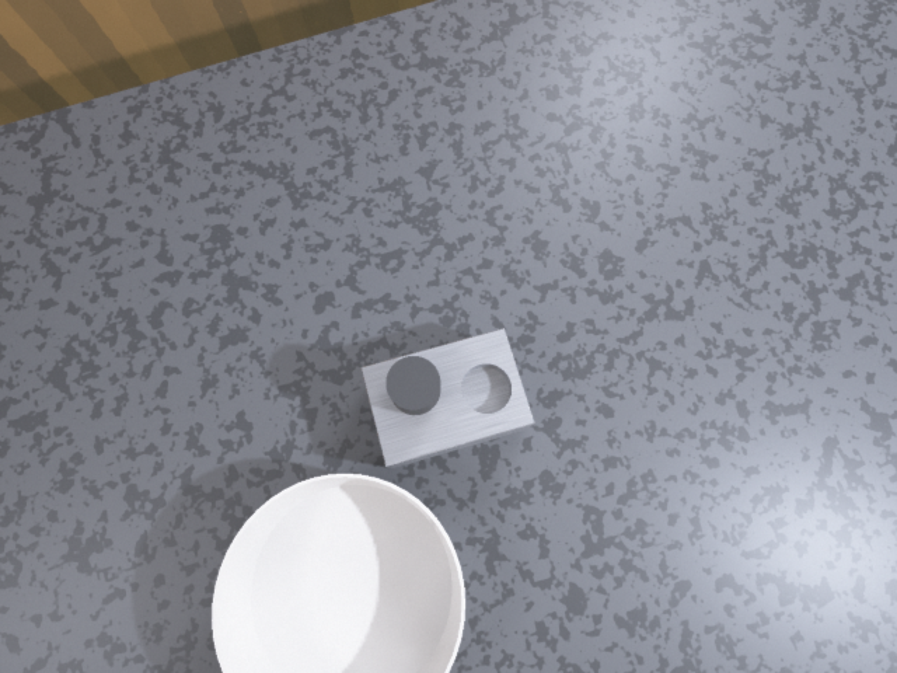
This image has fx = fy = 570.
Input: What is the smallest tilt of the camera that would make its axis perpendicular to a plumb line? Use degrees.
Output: about 76°
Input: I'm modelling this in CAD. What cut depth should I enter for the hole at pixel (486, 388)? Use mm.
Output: about 10 mm
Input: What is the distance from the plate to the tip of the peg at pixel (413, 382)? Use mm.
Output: about 22 mm
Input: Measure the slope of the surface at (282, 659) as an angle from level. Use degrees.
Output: about 1°
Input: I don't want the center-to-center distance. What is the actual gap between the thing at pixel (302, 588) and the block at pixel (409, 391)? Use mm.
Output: about 7 mm
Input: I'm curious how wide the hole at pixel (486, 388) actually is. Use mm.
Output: about 26 mm
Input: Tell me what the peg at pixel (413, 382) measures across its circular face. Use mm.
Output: about 26 mm
